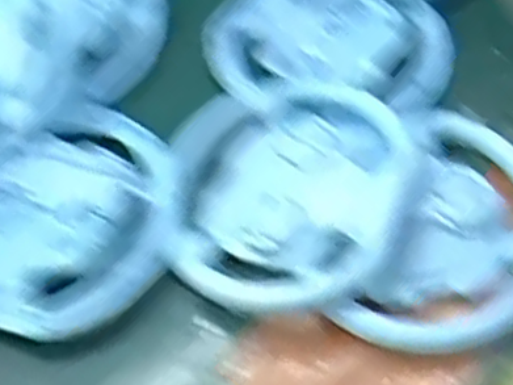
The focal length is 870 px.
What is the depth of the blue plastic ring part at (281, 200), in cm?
35.0
